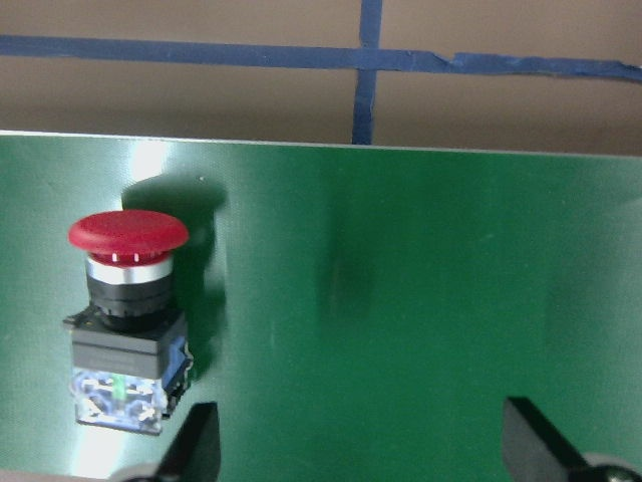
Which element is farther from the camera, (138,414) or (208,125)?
(208,125)

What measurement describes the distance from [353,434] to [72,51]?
23.7 centimetres

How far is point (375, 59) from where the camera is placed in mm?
234

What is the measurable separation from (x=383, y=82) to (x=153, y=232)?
0.445 ft

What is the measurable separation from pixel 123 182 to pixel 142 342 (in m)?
0.065

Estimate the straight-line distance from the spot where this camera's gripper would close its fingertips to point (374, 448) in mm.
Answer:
53

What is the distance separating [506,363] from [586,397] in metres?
0.036

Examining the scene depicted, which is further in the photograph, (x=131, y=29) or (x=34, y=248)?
(x=131, y=29)

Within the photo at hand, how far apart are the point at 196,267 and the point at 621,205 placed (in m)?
0.168

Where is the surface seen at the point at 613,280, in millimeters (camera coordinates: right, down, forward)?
(114, 15, 182)

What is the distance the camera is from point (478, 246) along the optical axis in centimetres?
18.4

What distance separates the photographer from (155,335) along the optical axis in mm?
176

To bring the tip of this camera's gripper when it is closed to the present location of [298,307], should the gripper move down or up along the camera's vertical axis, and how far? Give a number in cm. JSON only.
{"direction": "up", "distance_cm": 3.0}

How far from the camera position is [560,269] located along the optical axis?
0.183 meters

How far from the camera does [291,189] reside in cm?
18.4

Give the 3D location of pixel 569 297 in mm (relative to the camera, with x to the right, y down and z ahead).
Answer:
(97, 22, 184)

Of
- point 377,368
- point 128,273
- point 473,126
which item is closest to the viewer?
point 128,273

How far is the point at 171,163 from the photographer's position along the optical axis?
0.606 ft

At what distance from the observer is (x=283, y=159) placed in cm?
18.1

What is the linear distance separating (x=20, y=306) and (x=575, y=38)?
0.284 m

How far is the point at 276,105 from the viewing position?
0.242m

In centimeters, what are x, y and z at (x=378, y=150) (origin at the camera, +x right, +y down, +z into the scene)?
(2.1, -3.5, 17.8)

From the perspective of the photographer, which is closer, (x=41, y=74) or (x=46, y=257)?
(x=46, y=257)

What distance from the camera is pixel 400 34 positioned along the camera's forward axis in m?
0.231

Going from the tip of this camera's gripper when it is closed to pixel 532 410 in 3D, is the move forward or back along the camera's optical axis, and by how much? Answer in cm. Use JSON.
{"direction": "back", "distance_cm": 2.7}

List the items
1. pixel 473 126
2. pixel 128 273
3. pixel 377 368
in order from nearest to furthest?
pixel 128 273 → pixel 377 368 → pixel 473 126

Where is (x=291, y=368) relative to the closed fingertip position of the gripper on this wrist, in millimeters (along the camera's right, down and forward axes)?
(-25, -4, 38)
